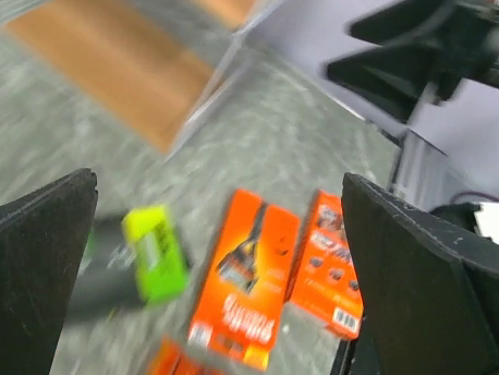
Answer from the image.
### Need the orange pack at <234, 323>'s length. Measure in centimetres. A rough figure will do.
approximately 20 centimetres

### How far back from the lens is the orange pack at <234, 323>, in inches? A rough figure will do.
approximately 19 inches

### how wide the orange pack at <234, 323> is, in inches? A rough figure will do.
approximately 4 inches

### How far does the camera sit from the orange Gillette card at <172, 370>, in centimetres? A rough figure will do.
approximately 42 centimetres

